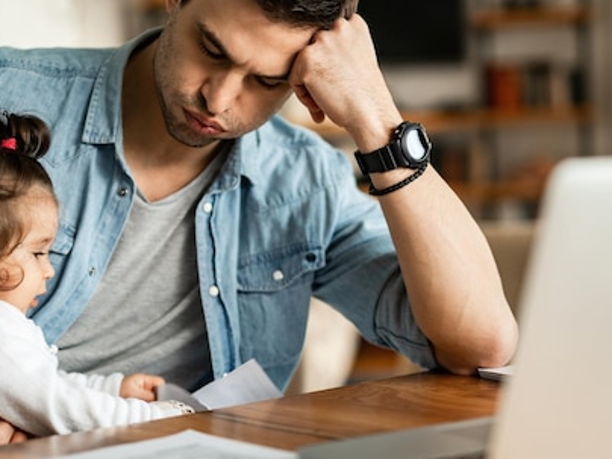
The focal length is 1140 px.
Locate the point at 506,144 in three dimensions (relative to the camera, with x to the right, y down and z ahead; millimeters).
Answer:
(1238, -523, 7042)

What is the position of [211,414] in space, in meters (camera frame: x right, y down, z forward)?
(-0.09, 0.18, 1.08)

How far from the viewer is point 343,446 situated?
87 cm

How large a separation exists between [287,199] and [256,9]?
0.32 meters

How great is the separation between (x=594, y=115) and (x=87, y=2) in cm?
310

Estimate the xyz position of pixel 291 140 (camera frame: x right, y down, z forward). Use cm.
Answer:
(-2, -14, 174)

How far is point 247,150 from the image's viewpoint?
1.64 metres

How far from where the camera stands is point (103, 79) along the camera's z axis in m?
1.61

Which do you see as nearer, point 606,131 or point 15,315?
point 15,315

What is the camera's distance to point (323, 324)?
3.51 metres

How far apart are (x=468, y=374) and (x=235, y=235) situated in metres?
0.40

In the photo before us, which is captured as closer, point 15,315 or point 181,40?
point 15,315

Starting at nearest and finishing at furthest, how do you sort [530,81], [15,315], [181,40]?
[15,315], [181,40], [530,81]

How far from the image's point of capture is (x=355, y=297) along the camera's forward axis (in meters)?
1.60

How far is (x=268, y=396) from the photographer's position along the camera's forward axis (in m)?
1.37

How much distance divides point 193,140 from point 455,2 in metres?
5.58

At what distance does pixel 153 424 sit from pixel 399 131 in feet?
1.96

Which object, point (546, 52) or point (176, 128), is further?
point (546, 52)

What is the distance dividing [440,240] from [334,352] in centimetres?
226

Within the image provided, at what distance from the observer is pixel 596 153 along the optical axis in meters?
6.95

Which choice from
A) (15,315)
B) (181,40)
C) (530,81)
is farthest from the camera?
(530,81)

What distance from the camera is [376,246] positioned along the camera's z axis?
161 centimetres

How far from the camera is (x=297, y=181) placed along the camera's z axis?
1653mm
